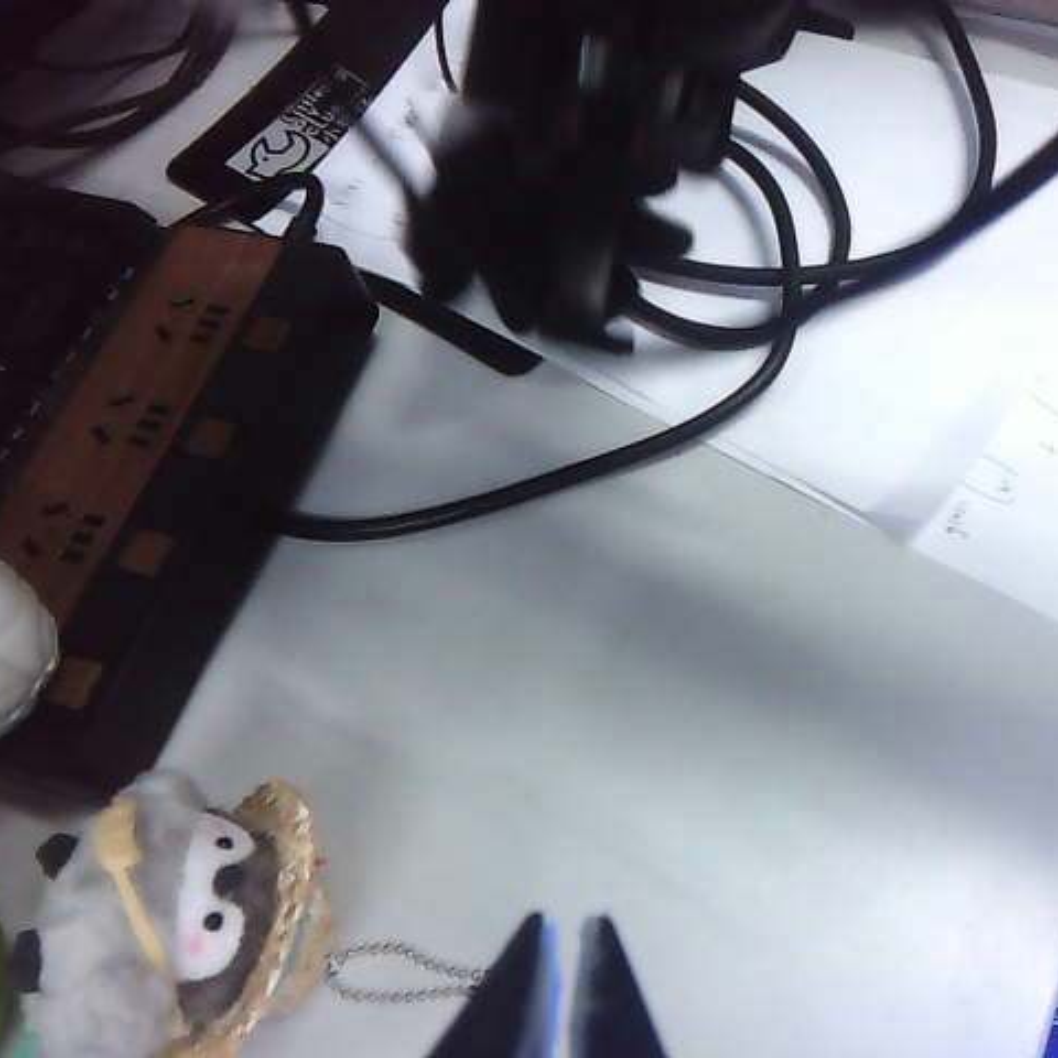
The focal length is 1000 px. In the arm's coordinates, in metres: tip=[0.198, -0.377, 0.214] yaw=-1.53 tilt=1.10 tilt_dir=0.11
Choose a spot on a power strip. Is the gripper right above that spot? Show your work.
Power strip: pixel (122, 441)
Going straight down, the gripper lands: below the image
Offset right in the image ~ -0.184 m
Offset up in the image ~ 0.177 m
Image right, in the arm's axes = (cos(yaw), sin(yaw)) = (cos(-1.53), sin(-1.53)) = (0.041, -0.999)
Image up, in the arm's axes = (-sin(yaw), cos(yaw)) = (0.999, 0.041)
Move = offset right * image right + offset up * image up = -0.184 * (0.041, -0.999) + 0.177 * (0.999, 0.041) = (0.169, 0.191) m
New position = tip + move = (0.198, -0.377) + (0.169, 0.191) = (0.367, -0.186) m
Length of the move = sqrt(0.169**2 + 0.191**2) = 0.255 m
Lined up (within 0.02 m)? 0.255 >= 0.02, so no
